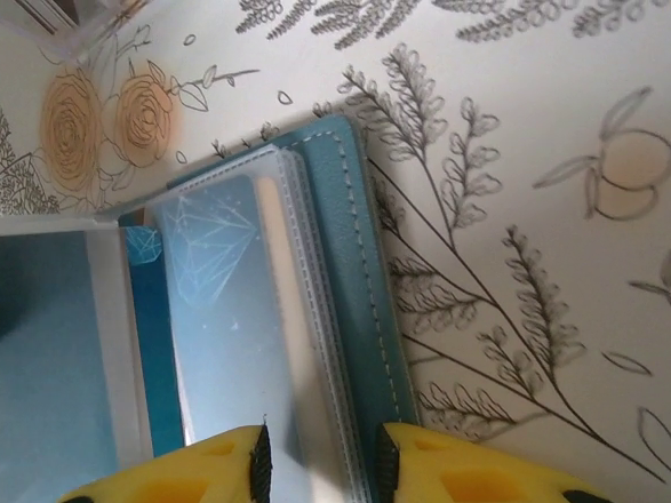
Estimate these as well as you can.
Query: how much to nudge the hand left or right for the card holder near column 352, row 252
Result: It's 0.005 meters right.
Query: Range to the card holder near column 352, row 252?
Result: Somewhere near 0.090 meters.
Query: how about the card holder near column 352, row 252, up or down from the tool axis in the gripper cam?
Result: The answer is up.
